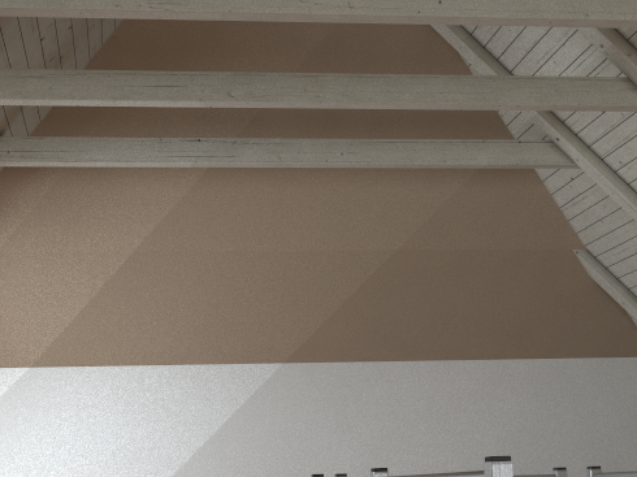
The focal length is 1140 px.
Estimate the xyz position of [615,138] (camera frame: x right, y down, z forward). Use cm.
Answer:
(96, -31, 389)

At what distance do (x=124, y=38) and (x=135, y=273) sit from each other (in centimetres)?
87

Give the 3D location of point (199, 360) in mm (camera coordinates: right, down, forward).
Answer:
(-475, 486, 4539)

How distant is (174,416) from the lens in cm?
448

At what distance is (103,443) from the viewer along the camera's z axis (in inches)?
174

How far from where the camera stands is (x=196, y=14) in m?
2.72

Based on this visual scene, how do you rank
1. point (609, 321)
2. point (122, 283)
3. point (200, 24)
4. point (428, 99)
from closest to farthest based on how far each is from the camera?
point (428, 99) < point (200, 24) < point (122, 283) < point (609, 321)

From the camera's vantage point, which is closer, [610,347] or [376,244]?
[376,244]

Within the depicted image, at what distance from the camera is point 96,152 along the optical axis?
3.82m

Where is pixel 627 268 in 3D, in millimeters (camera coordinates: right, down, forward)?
(1180, 123, 4487)

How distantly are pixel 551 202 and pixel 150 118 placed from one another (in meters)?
1.56

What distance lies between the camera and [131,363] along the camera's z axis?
14.7 ft

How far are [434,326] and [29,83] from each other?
2.06m

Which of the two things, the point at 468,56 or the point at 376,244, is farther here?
the point at 376,244

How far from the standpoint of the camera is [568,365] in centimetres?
481

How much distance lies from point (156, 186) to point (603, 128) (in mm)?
1560

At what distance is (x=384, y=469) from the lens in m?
2.37

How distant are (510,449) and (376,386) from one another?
2.02 feet

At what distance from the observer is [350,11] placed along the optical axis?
2.77m

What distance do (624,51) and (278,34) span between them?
3.92ft

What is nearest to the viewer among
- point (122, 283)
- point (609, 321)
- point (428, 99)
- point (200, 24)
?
point (428, 99)

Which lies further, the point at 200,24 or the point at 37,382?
the point at 37,382

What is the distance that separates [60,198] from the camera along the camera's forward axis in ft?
13.7
